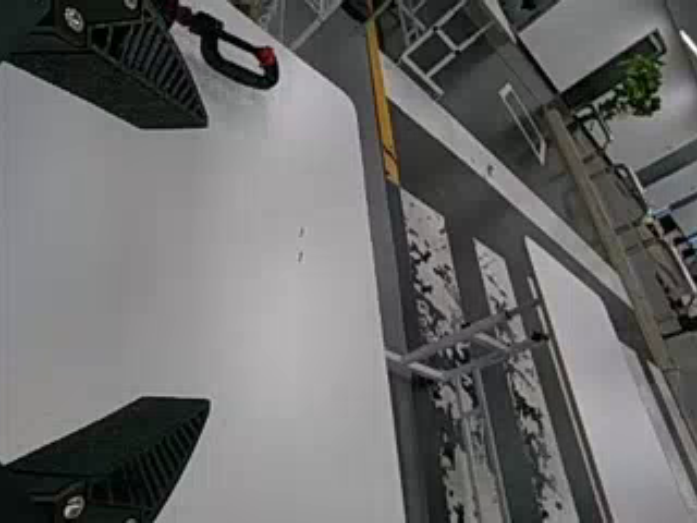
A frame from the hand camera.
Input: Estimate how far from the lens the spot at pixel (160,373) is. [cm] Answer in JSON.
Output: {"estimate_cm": 41.1}
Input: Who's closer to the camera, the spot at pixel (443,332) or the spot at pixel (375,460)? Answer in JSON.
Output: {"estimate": "spot at pixel (375,460)"}
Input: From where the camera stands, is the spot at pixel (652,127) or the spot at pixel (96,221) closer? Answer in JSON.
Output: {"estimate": "spot at pixel (96,221)"}
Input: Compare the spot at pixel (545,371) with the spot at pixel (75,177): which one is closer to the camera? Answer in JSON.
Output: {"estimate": "spot at pixel (75,177)"}
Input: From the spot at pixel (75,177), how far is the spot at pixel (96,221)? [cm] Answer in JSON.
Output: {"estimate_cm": 4.6}
